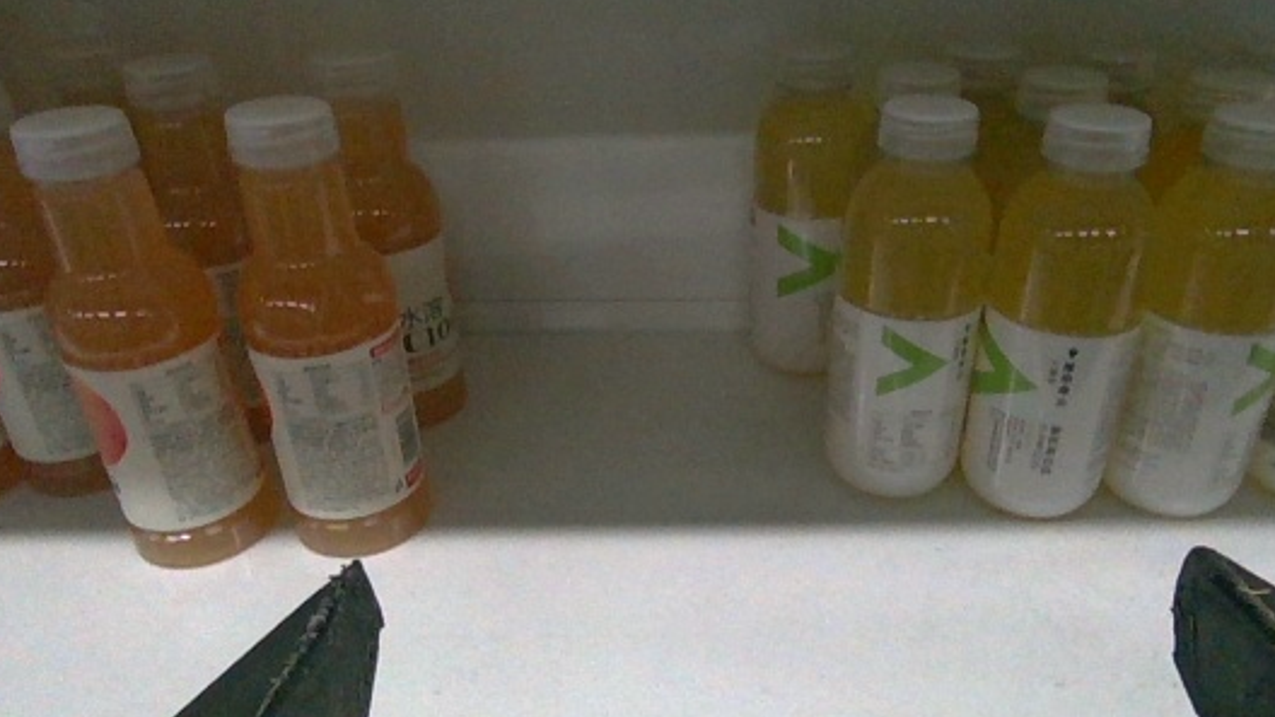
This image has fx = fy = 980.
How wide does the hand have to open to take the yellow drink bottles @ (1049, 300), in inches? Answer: 2.4 inches
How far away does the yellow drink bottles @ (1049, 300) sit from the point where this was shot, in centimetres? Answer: 39.8 centimetres
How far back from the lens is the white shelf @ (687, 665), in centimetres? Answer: 37.5 centimetres
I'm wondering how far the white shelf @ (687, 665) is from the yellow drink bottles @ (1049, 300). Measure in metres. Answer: 0.207 metres
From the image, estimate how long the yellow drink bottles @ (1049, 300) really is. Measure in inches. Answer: 7.2 inches
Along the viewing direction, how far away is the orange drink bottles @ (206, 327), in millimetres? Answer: 396 millimetres
